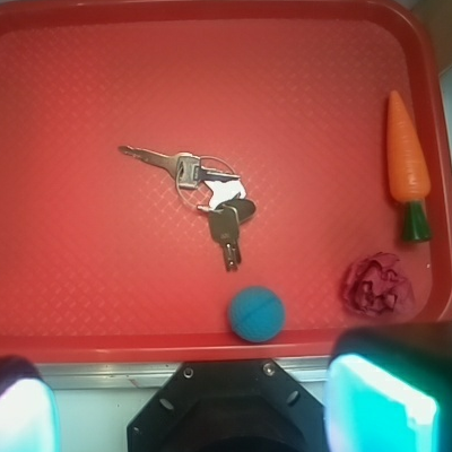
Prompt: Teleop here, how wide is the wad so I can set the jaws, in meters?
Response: approx. 0.048 metres

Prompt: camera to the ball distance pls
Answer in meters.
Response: approx. 0.264 metres

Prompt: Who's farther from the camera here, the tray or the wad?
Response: the tray

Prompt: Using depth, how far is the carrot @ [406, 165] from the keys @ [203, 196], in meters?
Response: approx. 0.159 metres

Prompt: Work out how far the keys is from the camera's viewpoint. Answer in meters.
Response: approx. 0.300 metres

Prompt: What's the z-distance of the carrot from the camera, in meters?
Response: approx. 0.282 metres

